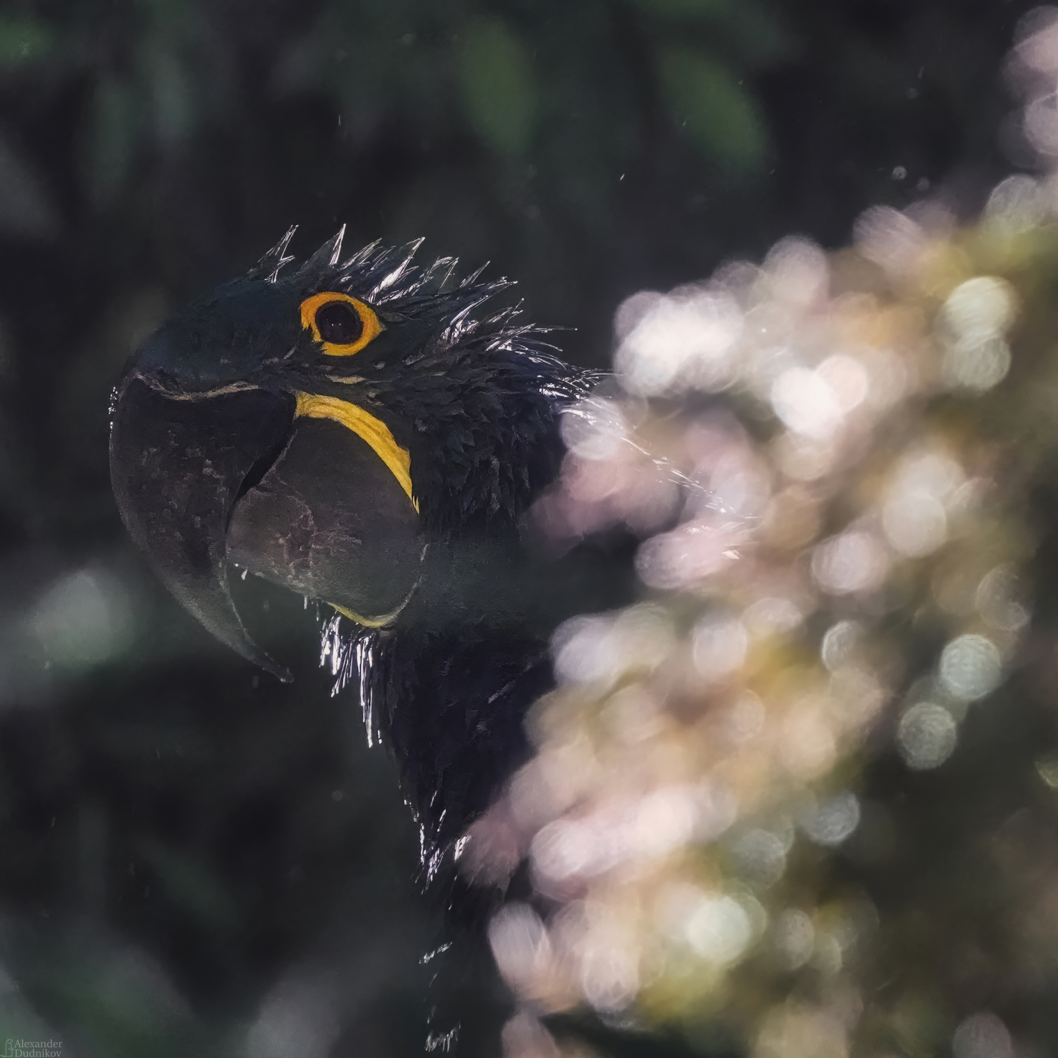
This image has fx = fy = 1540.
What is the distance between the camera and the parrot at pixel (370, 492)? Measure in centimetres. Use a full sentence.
The camera is separated from the parrot at pixel (370, 492) by 44.3 centimetres.
